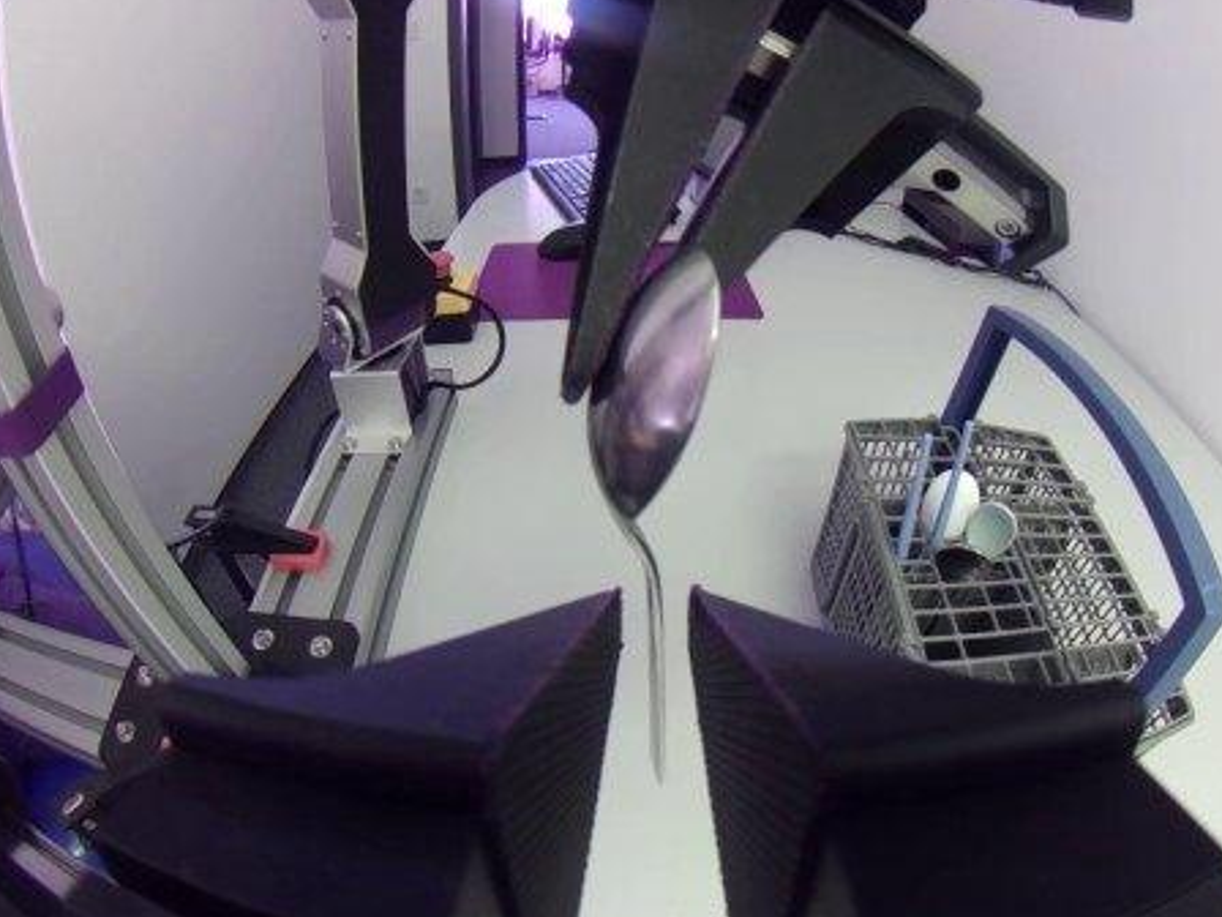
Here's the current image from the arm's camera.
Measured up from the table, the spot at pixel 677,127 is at 31.0 centimeters.
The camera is 32.4 centimeters above the table.
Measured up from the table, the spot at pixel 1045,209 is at 29.8 centimeters.
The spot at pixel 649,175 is 30.3 centimeters above the table.
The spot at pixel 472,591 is 0.0 centimeters above the table.
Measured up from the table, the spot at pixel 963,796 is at 27.7 centimeters.
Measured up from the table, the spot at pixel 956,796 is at 27.7 centimeters.
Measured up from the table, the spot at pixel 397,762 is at 28.1 centimeters.
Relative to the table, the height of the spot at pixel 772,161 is 30.6 centimeters.
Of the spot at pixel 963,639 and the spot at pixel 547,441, the spot at pixel 963,639 is higher.
